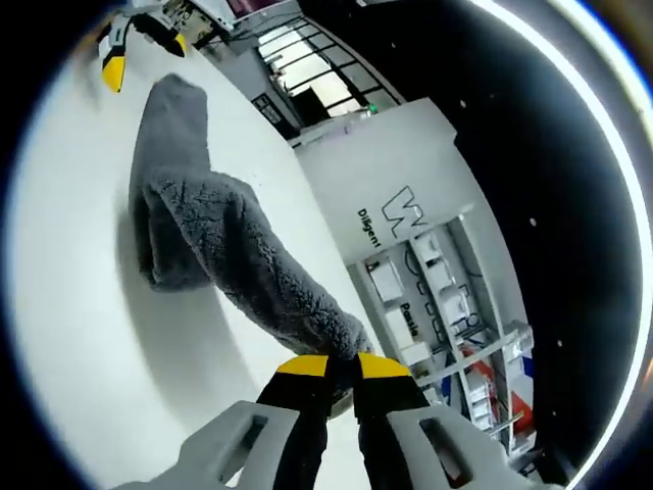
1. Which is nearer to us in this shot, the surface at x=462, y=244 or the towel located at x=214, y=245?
Looks like the towel located at x=214, y=245.
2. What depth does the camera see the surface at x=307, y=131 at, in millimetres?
The camera is 2320 mm from the surface at x=307, y=131.
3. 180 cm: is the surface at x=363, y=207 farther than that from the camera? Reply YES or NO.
YES.
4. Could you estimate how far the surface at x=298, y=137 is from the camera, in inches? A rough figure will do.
The depth is 93 in.
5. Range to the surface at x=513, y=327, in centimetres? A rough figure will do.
195 cm from the camera.
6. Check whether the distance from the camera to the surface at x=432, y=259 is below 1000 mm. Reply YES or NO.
NO.
